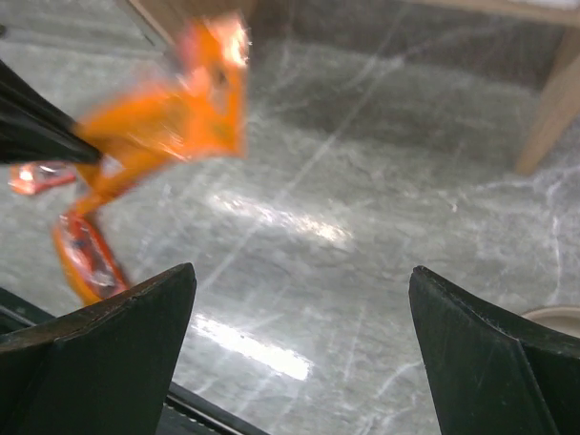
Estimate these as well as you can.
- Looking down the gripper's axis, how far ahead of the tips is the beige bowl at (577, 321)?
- About 50 mm.
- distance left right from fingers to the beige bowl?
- 214 mm to the right.
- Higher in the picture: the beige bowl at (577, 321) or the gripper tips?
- The gripper tips.
